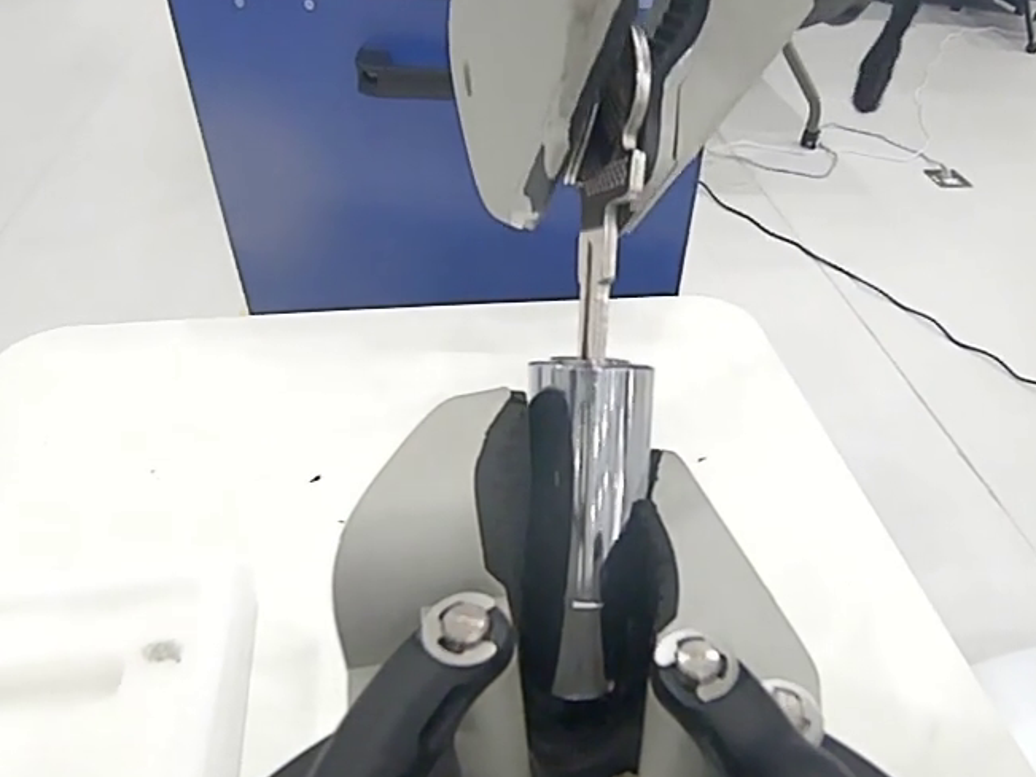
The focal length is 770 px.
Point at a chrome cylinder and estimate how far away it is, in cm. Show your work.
Position in the image: (605, 392)
Opposite edges: (591, 360), (591, 698)
Size in pixels = 698 − 360 = 338 px
True size ≈ 5.0 cm
Depth = focal length × true size / size in pixels = 770 × 5.0 / 338 = 11.4 cm
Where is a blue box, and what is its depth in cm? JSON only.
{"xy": [315, 24], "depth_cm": 54.0}
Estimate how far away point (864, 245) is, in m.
2.06
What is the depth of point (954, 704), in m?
0.40
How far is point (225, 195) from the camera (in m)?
0.62
